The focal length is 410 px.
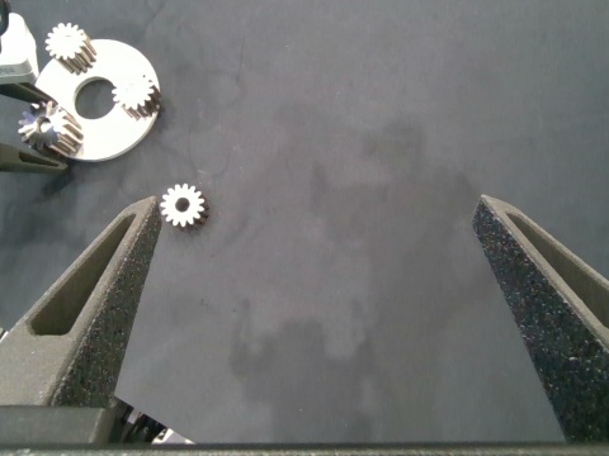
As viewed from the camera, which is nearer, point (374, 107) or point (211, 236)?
point (211, 236)

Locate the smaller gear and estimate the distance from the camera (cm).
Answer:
(180, 207), 39.7 cm

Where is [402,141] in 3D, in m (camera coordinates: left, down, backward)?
(-0.100, -0.089, -0.430)

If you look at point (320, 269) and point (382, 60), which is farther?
point (382, 60)

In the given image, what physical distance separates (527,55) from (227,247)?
14.78 inches

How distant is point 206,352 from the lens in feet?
1.277

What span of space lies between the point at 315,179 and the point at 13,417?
37.5cm

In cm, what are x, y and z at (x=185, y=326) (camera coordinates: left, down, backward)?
(11.6, 9.6, -39.3)

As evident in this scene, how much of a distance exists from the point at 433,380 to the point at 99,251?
36.5 centimetres

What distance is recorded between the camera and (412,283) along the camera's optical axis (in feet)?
1.327

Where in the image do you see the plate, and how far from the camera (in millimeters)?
(103, 133), 420 millimeters

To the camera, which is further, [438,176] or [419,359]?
[438,176]

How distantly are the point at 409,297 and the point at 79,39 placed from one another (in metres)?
0.415

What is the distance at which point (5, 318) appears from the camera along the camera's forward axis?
0.390m

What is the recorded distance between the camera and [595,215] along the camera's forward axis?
41.9 cm

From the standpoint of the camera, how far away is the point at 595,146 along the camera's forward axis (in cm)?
43.3

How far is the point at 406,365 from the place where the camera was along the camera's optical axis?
39.1cm

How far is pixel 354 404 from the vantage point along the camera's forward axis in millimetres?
384

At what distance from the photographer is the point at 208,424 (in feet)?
1.238
